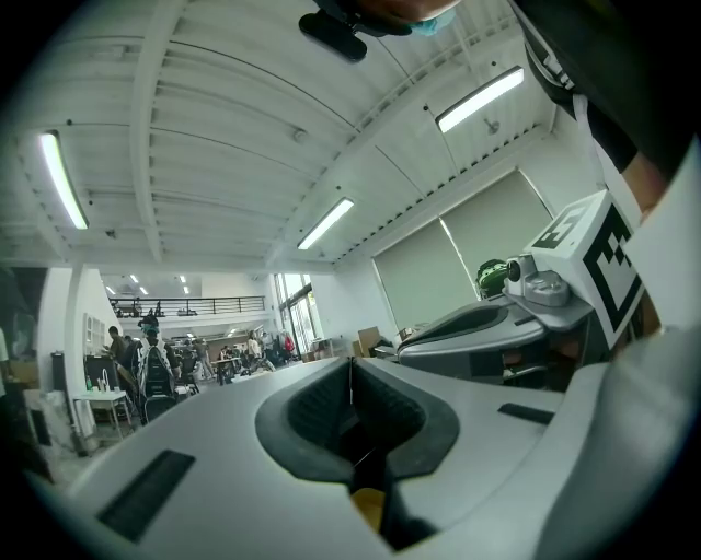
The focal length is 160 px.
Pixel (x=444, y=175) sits 250.0 cm from the camera.
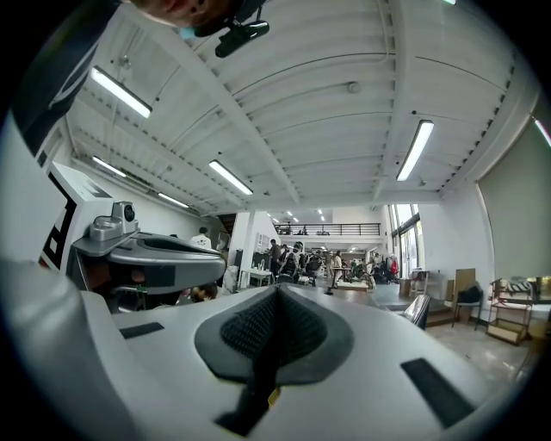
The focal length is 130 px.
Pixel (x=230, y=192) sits 394.8 cm from the camera.
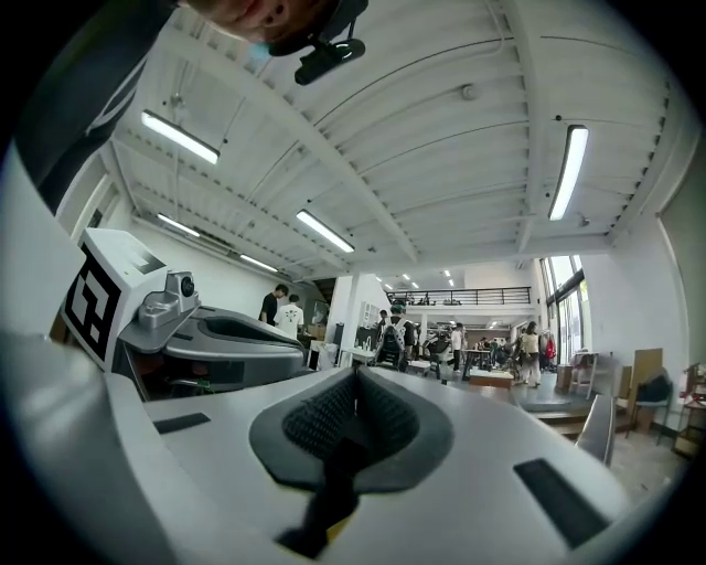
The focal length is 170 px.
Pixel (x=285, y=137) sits 147.2 cm from the camera.
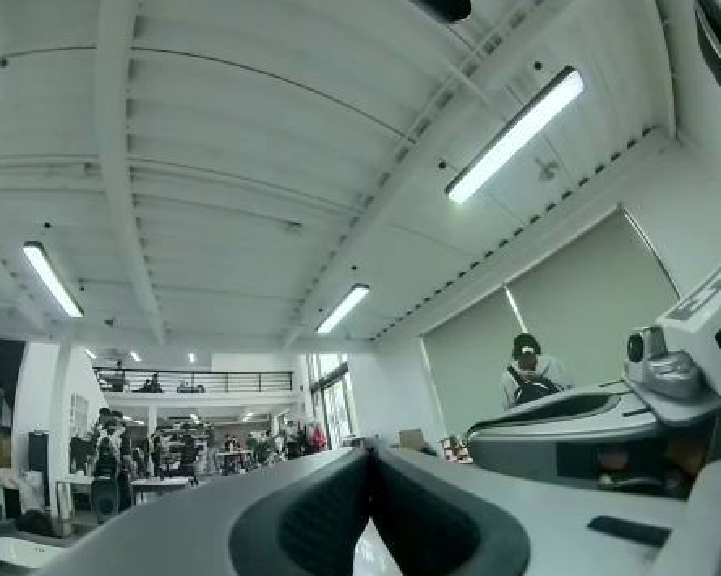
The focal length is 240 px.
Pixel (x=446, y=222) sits 264.5 cm from the camera.
